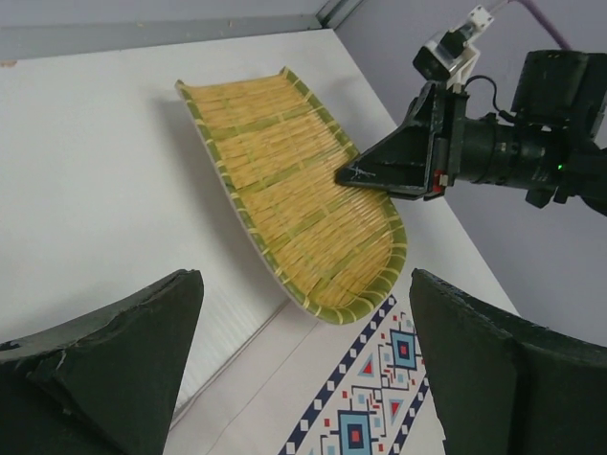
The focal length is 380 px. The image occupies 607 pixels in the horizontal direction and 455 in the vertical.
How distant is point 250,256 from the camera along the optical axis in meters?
0.273

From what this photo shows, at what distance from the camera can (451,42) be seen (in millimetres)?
343

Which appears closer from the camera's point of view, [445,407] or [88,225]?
[445,407]

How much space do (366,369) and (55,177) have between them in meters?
0.255

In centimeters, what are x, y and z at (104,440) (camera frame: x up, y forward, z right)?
(-4.6, 8.0, -4.3)

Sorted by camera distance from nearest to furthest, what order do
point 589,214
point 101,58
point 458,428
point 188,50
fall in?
point 458,428 < point 101,58 < point 188,50 < point 589,214

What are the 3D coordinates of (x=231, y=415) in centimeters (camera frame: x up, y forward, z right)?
(-11.0, 21.7, -4.2)

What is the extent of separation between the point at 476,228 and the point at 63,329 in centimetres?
58.0

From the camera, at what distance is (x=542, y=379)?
65 mm

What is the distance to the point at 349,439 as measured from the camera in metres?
0.265

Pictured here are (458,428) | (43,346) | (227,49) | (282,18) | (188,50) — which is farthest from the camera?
(282,18)

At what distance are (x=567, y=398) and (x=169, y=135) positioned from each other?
26.8 centimetres

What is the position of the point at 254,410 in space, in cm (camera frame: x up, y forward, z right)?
(-11.2, 22.7, -3.0)

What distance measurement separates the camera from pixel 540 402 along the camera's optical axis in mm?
65

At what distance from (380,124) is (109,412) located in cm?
46.7

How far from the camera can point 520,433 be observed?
0.235 ft

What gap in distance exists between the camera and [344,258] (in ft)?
1.058

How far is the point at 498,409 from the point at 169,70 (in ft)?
1.000

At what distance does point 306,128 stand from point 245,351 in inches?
7.85

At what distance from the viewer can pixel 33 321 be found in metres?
0.176

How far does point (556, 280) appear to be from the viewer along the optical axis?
547 mm

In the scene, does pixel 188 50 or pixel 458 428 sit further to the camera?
pixel 188 50

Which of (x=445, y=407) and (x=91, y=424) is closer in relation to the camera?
(x=91, y=424)
